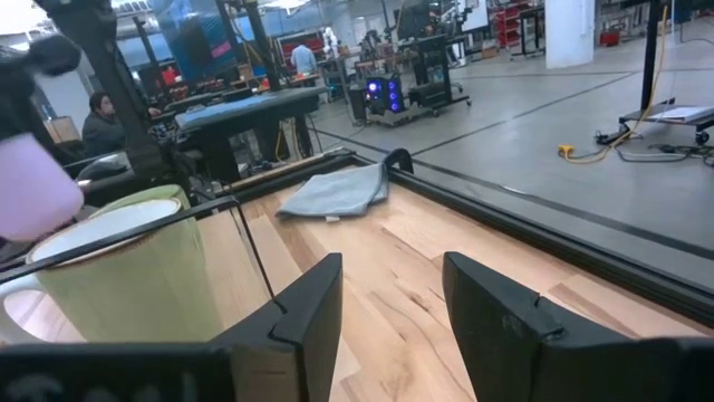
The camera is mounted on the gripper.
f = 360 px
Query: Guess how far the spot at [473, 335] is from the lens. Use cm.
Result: 8.3 centimetres from the camera.
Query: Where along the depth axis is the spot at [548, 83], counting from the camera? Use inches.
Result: Its depth is about 189.9 inches.
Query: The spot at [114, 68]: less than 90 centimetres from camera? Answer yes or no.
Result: Yes.
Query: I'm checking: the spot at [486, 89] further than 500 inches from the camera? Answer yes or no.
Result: No.
